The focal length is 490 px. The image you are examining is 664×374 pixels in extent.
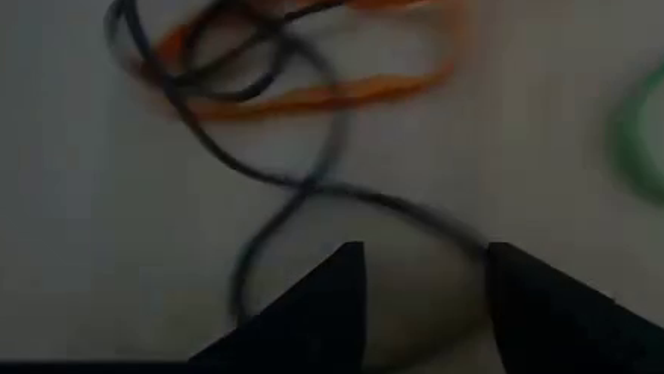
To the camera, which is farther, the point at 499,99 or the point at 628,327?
the point at 499,99

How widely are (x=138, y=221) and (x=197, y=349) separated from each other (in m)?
0.032

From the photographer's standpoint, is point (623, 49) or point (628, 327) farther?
point (623, 49)

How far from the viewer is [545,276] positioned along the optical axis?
0.083 meters

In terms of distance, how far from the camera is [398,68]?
0.120 meters

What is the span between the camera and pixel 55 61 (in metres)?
0.125

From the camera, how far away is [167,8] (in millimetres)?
126

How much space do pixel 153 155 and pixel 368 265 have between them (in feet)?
0.185

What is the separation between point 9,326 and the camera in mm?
115

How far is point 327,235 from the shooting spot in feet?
0.377

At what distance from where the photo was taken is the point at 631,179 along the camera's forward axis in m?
0.113

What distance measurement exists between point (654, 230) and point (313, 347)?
0.094 m

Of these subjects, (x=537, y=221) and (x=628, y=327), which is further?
(x=537, y=221)

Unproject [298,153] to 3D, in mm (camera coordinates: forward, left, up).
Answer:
(118, 8, 8)

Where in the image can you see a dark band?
[309,187]

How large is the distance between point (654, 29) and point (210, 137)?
0.116m

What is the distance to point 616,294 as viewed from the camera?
11.0cm

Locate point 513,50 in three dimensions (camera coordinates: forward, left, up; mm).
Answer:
(120, -46, 35)
